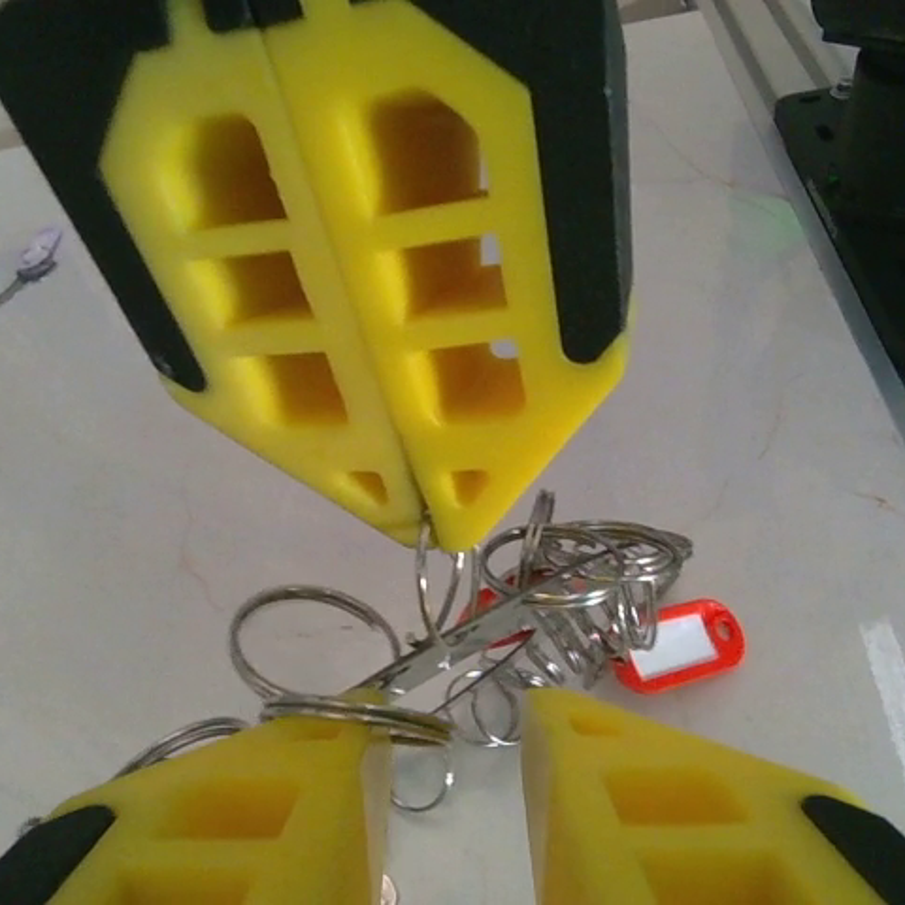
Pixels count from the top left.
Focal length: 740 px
Towing the small dark key at (23, 270) and the red-tagged key at (683, 647) away from the lens together, is the small dark key at (23, 270) the trailing one?
no

Suppose a half-photo thumbnail must include the red-tagged key at (683, 647). Which half, left or right, should it show?
right

If the photo were rotated 90 degrees clockwise, which would be further left: the red-tagged key at (683, 647) or the small dark key at (23, 270)?
the red-tagged key

If this photo were flipped left-to-right, would the small dark key at (23, 270) be to the right or left of the red-tagged key at (683, 647)?
right

If your eyes travel down the frame, which of the red-tagged key at (683, 647) or the small dark key at (23, 270) is the final one they meet?
the red-tagged key

